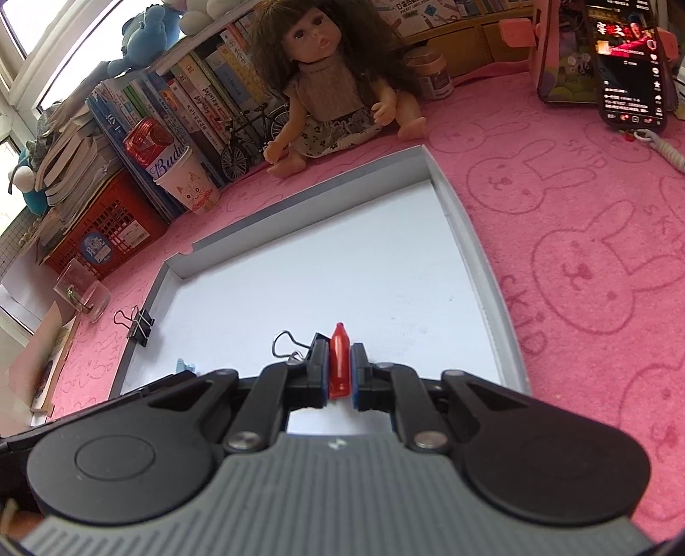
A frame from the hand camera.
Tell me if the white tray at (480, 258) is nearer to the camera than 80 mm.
No.

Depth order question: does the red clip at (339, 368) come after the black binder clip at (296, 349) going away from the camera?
No.

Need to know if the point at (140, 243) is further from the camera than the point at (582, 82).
Yes.

